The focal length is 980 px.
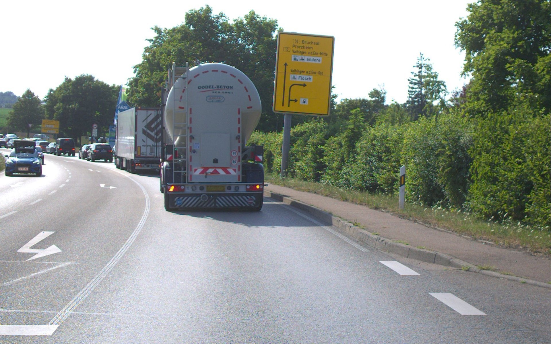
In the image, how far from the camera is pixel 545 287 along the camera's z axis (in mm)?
11526

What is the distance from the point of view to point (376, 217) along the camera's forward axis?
70.7 feet

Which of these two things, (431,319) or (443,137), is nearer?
(431,319)

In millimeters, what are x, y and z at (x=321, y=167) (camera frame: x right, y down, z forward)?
(1880, -23, 38369)

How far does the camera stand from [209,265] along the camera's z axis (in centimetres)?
1335

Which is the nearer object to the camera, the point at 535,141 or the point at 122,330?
the point at 122,330

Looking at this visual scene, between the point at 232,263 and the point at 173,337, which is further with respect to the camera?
the point at 232,263

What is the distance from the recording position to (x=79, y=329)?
8.47 m

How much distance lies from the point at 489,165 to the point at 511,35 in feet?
15.3

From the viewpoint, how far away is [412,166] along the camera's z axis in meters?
25.1

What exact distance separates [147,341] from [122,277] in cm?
397

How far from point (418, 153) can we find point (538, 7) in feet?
16.8

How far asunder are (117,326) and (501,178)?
11912 mm

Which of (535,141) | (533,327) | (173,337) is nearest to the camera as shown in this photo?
(173,337)

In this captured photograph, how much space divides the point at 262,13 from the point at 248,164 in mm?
50354

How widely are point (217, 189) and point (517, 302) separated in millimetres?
14490

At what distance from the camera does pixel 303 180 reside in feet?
129

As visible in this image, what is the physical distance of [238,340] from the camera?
8155 mm

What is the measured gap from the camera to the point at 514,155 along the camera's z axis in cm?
1824

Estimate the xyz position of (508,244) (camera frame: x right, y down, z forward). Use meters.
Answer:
(3.58, 1.15, 14.97)

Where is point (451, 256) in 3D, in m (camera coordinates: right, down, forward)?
(2.44, 1.20, 13.52)

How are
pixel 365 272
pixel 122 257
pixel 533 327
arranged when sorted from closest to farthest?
1. pixel 533 327
2. pixel 365 272
3. pixel 122 257

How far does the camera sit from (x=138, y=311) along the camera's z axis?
954 cm
